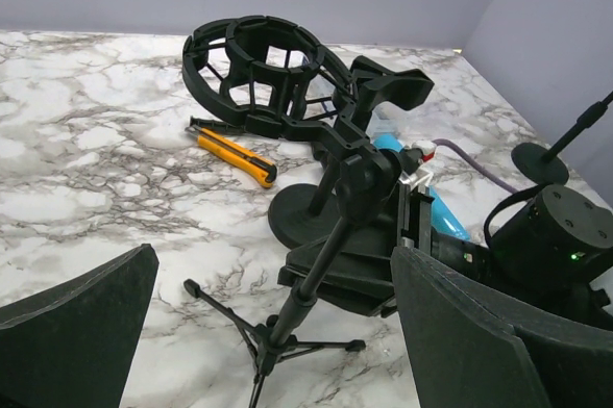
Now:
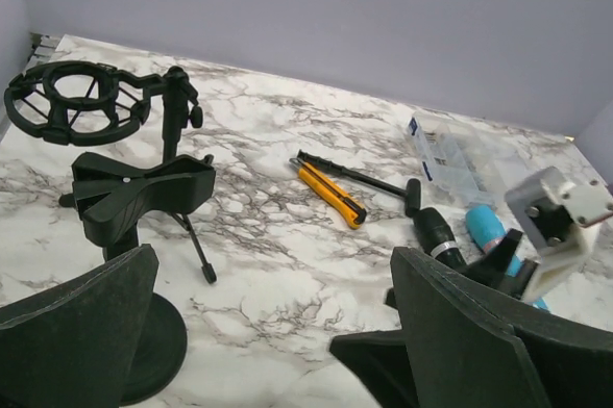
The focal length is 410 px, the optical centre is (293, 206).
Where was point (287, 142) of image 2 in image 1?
[176, 107]
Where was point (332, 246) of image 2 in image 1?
[244, 208]
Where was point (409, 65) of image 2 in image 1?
[290, 0]
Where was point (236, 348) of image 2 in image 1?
[162, 338]
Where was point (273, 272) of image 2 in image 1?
[187, 249]
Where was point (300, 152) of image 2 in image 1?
[192, 118]
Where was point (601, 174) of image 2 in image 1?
[488, 80]
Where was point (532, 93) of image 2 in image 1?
[415, 11]
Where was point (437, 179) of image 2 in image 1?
hidden
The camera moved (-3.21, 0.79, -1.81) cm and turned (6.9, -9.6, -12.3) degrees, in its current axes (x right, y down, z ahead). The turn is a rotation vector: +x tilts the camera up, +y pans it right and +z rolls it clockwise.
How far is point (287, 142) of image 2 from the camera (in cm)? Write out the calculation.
Match in image 1: (176, 107)
Lens distortion: small
Corrected for the turn = (176, 107) rotated by (-6.9, 9.6, 12.3) degrees = (266, 146)
Shift in x = 266 - 287 = -21 px
Pixels from centre = 266 - 293 = -27 px
Depth = (focal length * move right - pixels from centre * move ahead) / shift = (410 * (-3.21) - (-27) * (-1.81)) / (-21) = (-1316.1 - 48.87) / (-21) = -1364.97 / (-21) = 65.0 cm
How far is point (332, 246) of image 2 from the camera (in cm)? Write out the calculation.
Match in image 1: (244, 208)
Lens distortion: small
Corrected for the turn = (244, 208) rotated by (-6.9, 9.6, 12.3) degrees = (308, 254)
Shift in x = 308 - 332 = -24 px
Pixels from centre = 308 - 293 = 15 px
Depth = (focal length * move right - pixels from centre * move ahead) / shift = (410 * (-3.21) - 15 * (-1.81)) / (-24) = (-1316.1 - (-27.15)) / (-24) = -1288.95 / (-24) = 53.7 cm
